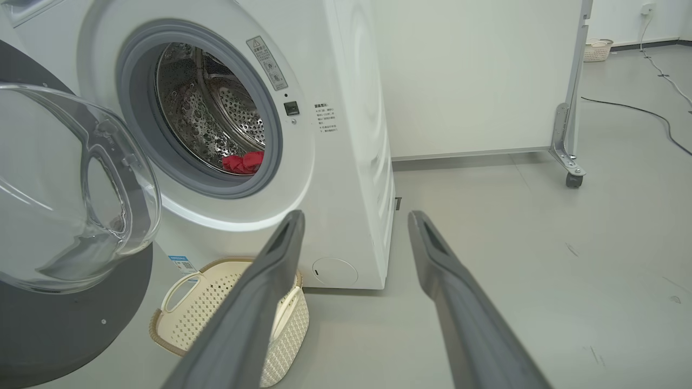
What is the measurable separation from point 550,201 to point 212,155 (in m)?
0.97

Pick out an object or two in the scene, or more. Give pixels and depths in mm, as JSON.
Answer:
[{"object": "white wall panel", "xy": [465, 81], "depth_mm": 838}, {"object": "drum", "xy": [193, 115], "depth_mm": 620}]

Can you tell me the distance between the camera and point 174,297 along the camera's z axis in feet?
1.88

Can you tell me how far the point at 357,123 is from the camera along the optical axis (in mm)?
449

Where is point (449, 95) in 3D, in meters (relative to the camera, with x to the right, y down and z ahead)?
(0.348, -0.394, 0.873)

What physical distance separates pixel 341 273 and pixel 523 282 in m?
0.42

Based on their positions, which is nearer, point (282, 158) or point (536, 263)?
point (282, 158)

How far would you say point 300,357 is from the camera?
552 mm

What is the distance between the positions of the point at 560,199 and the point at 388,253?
57.6 centimetres

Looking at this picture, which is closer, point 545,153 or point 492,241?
point 492,241

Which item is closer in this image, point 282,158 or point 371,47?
point 282,158

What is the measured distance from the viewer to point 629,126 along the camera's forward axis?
1.07 m

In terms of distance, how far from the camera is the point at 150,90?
518 millimetres

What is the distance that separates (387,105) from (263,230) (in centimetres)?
64.3

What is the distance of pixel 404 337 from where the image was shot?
0.54 m

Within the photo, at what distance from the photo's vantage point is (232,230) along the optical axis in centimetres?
59.6

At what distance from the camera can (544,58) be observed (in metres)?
0.76

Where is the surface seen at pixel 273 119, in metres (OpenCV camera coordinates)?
(-0.123, -0.160, 0.446)
